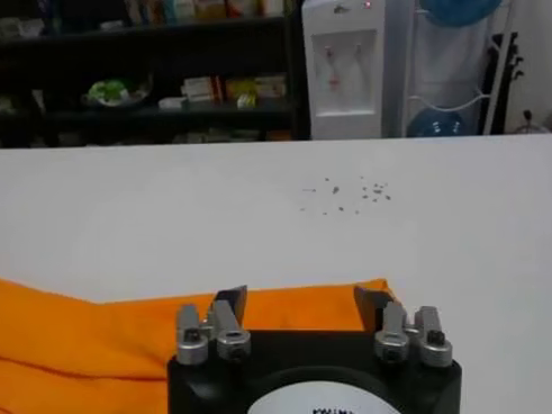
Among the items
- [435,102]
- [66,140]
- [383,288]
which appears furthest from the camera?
[66,140]

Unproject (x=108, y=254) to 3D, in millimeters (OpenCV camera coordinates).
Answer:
(-203, 58, 450)

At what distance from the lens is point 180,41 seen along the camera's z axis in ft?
6.157

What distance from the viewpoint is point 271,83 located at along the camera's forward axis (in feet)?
5.890

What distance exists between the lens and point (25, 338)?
1.176ft

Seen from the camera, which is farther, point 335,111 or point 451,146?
point 335,111

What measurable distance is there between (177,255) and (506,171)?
435 millimetres

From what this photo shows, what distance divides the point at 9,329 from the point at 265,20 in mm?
1425

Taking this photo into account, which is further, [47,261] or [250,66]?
[250,66]

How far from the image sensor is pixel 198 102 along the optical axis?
1.890 m

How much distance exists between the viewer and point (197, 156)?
625 millimetres

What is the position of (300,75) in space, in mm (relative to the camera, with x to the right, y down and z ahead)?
(115, -609, 1727)

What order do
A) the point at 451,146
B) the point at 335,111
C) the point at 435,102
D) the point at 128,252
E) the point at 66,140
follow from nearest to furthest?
the point at 128,252 < the point at 451,146 < the point at 335,111 < the point at 435,102 < the point at 66,140

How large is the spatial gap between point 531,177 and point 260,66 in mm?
1607

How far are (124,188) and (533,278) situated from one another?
54.0 centimetres

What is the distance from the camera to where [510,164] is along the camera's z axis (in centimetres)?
49.3

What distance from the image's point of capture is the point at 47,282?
424 millimetres

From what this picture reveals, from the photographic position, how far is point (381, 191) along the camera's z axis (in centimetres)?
48.2

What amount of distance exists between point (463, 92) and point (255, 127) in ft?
3.448

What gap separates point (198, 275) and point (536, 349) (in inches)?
12.44

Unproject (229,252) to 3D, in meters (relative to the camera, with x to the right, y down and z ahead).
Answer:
(-0.053, 0.052, 0.423)

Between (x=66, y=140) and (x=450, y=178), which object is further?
(x=66, y=140)

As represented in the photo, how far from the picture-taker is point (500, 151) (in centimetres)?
52.2
